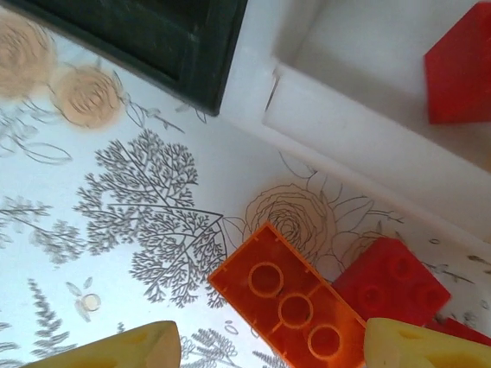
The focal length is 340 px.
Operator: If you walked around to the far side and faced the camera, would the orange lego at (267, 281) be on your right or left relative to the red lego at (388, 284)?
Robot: right
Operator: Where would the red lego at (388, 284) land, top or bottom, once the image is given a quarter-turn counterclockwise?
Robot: top
